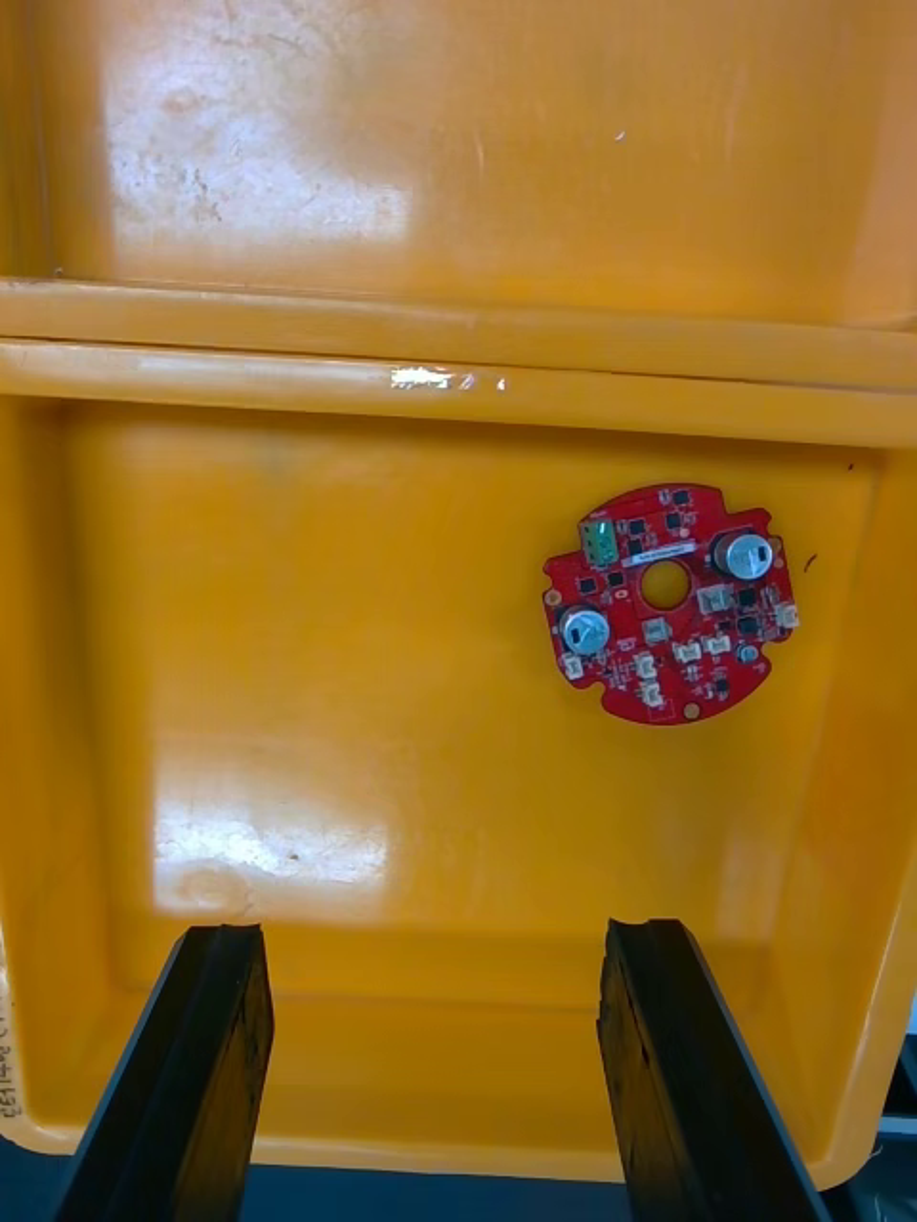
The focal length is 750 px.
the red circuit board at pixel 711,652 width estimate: 9.0 cm
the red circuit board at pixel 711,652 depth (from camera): 27.6 cm
